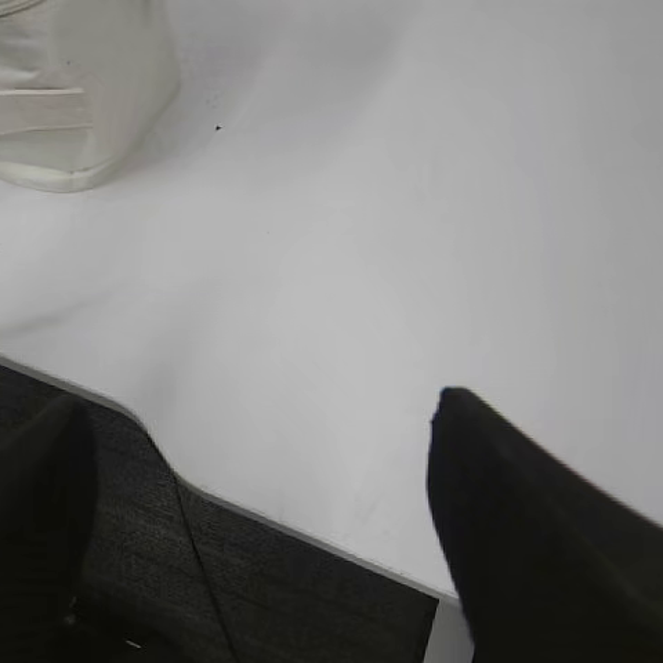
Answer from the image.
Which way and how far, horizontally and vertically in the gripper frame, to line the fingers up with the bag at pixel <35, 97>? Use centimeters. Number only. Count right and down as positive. (-11.0, -2.7)
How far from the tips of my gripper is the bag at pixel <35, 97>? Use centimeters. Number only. 28.1
